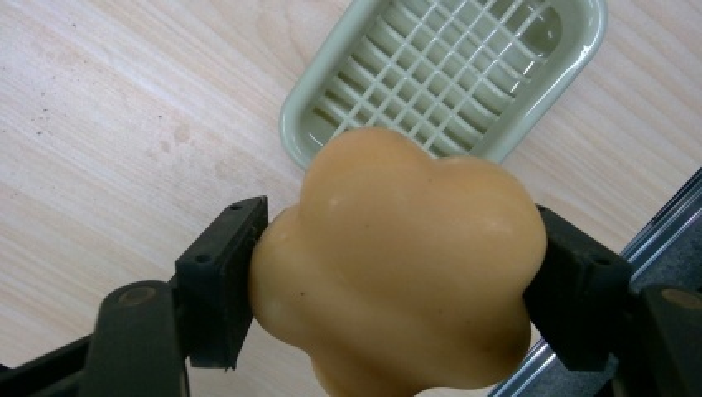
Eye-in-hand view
Pixel (446,139) is how far from the camera?
=> 17.4 cm
Quick one: depth of pixel (19,100)?
=> 17.3 cm
Depth of pixel (313,75) from the viewer?
=> 16.0 cm
Compute the depth of pixel (287,91) in camera coordinates.
=> 17.4 cm
What's the spatial distance between pixel (322,96) and pixel (95,33)?
=> 10.9 cm
Need to know the nearer one: pixel (95,33) or pixel (360,379).
=> Pixel (360,379)
how far is pixel (19,100) from pixel (446,139) in real life
=> 20.8 cm
Judging from the image, how far is pixel (360,379) from pixel (313,75)?
=> 12.6 cm
